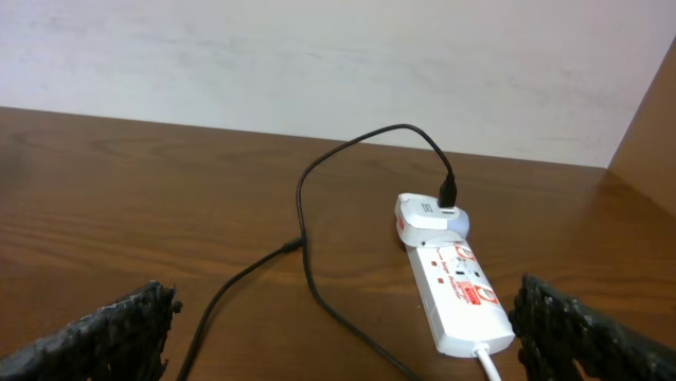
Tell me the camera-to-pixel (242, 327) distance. About 27.7 centimetres.
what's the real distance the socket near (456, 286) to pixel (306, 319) I'd say 13.6 centimetres.
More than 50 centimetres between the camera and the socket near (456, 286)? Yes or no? No.
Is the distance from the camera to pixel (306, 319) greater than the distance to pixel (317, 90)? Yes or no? No.
